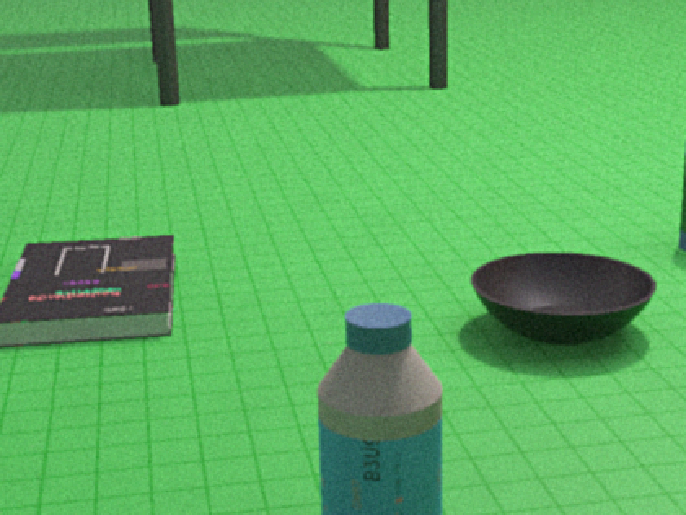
Seen from the camera, the book located at (88,292) lies at a depth of 0.848m.
The camera's distance to pixel (644,87) comes out to 1.625m.
The image puts pixel (562,308) at a depth of 0.834m.
Along the camera's viewing axis, the bowl located at (562,294) is 0.845m out.
Pixel (419,369) has a depth from the camera of 0.523m.
In this image, the depth of pixel (305,385) is roughly 0.733m.
Of pixel (608,281) and pixel (338,463), the camera is closer to pixel (338,463).
